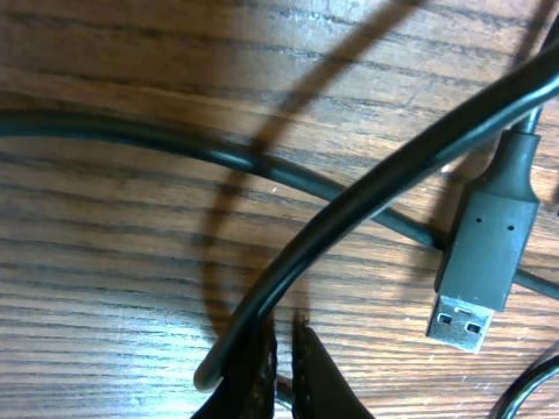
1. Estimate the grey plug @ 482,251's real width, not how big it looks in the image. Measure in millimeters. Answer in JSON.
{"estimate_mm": 16}
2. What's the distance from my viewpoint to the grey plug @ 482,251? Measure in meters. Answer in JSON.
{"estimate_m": 0.085}
